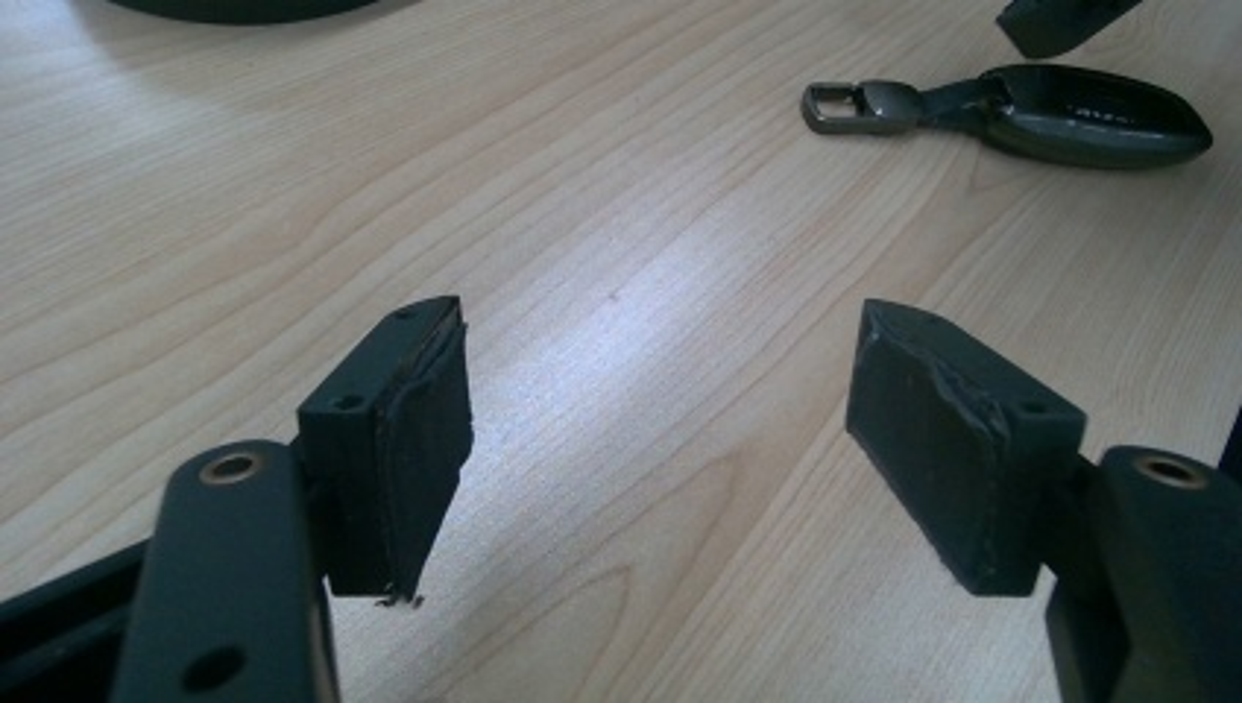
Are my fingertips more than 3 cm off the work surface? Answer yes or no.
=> Yes
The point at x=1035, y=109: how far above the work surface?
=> Around 1.7 cm
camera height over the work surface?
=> Around 14.4 cm
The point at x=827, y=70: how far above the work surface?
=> Around 0.0 cm
